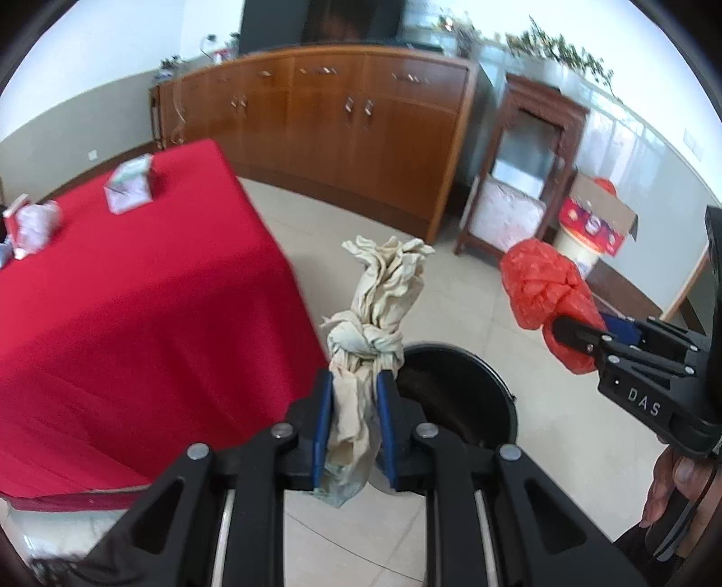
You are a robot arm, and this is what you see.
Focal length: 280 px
**Find the depth of the spot at (145, 475).
A: 26.3cm
B: 43.5cm**
A

**distance camera the knotted beige bag at (379, 311)
A: 28.0cm
B: 13.0cm**
B

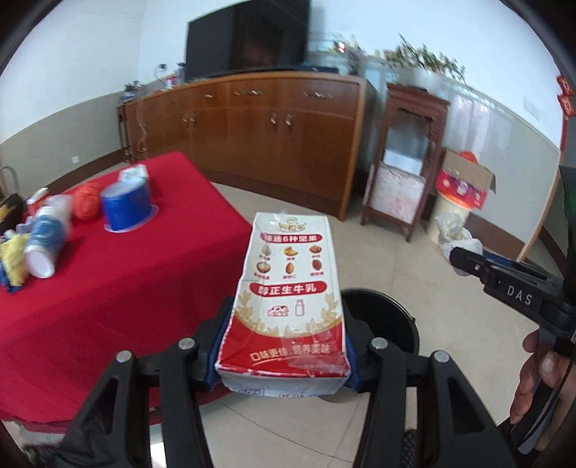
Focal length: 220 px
**Find the depth of the spot at (265, 336).
A: 8.2cm
B: 4.7cm
C: 2.7cm**
A

**distance camera the spot at (329, 199)
A: 186.7cm
B: 114.0cm**
B

